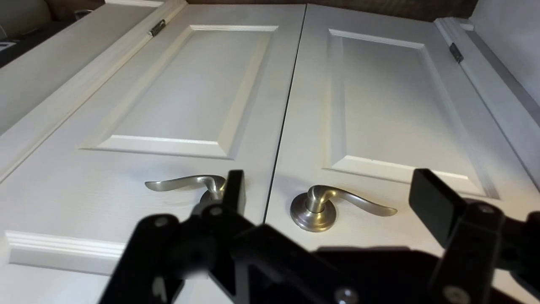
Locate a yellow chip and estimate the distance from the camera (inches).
can't see any yellow chip
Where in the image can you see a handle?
x=184, y=181
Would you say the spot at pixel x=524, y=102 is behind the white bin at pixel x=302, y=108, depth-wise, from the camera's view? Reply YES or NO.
not in the image
